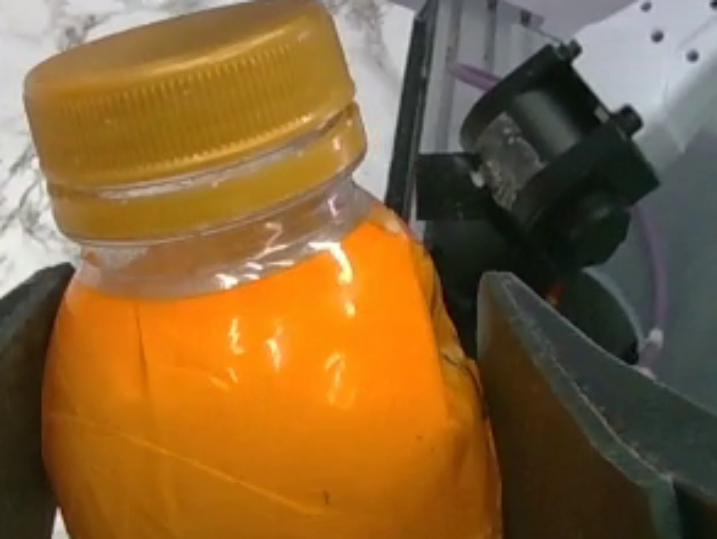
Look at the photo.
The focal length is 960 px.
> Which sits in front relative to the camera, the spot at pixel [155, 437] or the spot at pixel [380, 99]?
The closer one is the spot at pixel [155, 437].
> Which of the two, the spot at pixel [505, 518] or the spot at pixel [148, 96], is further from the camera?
The spot at pixel [505, 518] is more distant.
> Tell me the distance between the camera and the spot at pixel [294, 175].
The camera is 11 cm from the spot at pixel [294, 175].
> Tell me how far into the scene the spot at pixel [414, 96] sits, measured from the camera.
Its depth is about 65 cm.
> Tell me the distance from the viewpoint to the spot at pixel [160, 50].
Maybe 11 cm.
